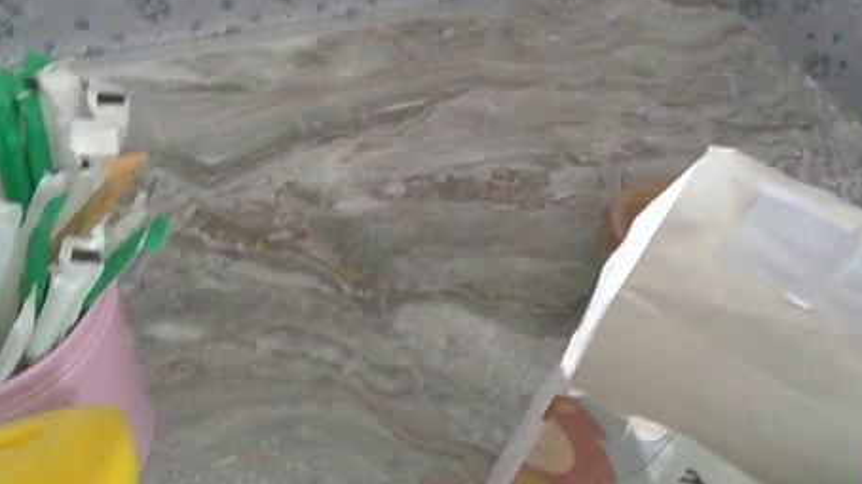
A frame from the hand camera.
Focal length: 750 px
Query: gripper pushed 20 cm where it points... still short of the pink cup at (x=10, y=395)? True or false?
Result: false
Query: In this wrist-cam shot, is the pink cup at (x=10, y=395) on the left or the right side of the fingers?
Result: left
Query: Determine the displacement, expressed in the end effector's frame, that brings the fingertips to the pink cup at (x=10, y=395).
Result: 18.0 cm to the left, 12.0 cm down, 13.7 cm forward
